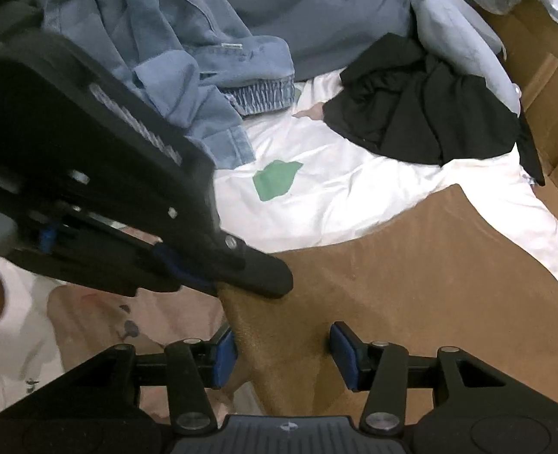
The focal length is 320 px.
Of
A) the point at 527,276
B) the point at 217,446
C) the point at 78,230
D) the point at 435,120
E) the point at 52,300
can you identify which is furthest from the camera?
the point at 435,120

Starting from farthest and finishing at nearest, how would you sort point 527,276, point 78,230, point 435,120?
1. point 435,120
2. point 527,276
3. point 78,230

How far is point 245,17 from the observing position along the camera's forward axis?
0.409 metres

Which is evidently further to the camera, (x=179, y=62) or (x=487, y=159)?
(x=487, y=159)

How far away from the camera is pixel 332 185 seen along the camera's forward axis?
0.328m

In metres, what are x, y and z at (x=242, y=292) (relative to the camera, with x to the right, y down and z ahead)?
(-0.016, 0.027, 0.133)

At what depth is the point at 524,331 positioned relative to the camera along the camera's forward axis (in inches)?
9.41

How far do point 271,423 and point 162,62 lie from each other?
350 mm

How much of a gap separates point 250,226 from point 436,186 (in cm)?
21.8

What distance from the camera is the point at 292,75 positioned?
396 mm

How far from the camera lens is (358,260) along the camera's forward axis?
10.67 inches

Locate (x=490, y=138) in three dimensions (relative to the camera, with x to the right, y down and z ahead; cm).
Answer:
(27.7, -12.4, 34.8)

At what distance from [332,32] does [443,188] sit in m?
0.294

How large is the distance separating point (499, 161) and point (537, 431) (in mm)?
437

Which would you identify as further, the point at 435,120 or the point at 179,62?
the point at 435,120

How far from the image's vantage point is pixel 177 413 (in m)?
0.056

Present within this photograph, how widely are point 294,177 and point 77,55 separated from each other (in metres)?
0.277

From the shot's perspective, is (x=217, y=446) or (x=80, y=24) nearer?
(x=217, y=446)

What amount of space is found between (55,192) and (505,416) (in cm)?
13.6

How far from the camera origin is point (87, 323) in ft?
0.737

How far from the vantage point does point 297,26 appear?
424mm

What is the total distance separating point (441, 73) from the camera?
1.254ft

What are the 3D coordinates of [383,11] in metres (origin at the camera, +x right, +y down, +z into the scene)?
(0.163, -0.350, 0.414)
